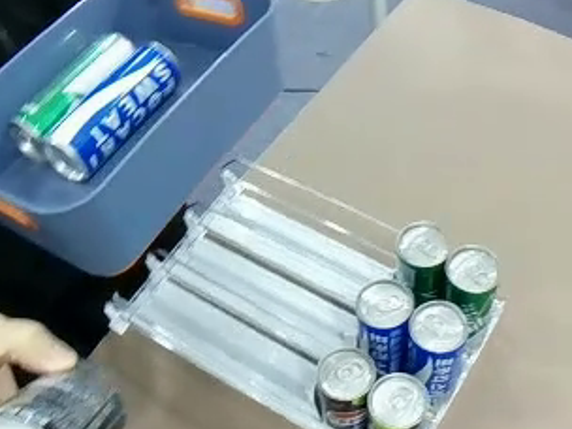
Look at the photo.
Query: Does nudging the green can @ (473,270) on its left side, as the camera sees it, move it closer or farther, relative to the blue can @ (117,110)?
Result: Farther.
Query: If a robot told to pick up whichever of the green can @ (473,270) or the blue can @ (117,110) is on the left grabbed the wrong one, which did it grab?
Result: The green can.
